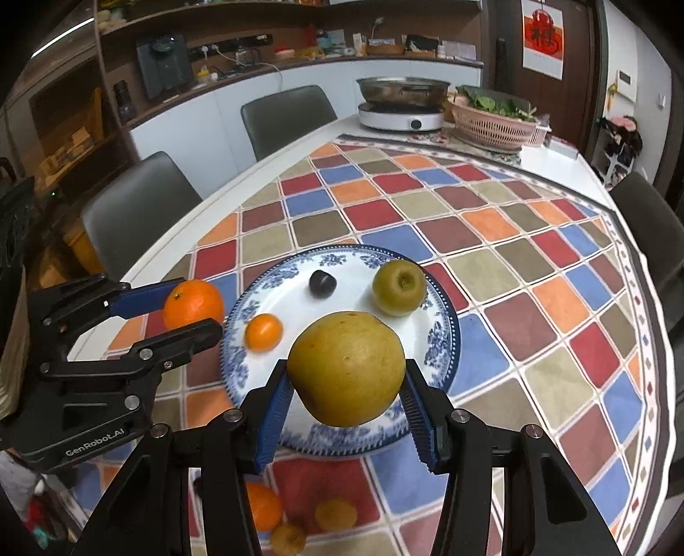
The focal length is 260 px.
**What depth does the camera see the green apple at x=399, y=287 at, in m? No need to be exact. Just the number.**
0.21

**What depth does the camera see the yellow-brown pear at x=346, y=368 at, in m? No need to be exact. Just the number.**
0.10

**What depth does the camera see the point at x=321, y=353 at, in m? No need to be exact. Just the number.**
0.10

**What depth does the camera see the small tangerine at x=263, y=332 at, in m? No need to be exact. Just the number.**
0.22

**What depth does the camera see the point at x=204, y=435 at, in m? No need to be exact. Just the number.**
0.07

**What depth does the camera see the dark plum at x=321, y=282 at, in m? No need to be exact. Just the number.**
0.25

